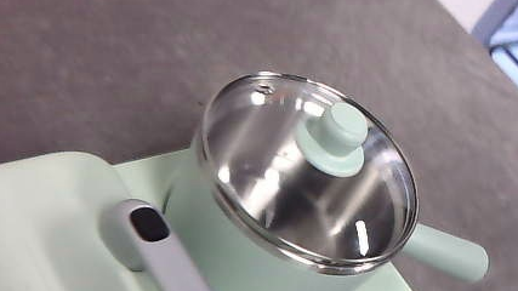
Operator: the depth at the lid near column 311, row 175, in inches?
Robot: 13 in from the camera.
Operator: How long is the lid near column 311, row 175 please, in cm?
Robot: Around 15 cm long.
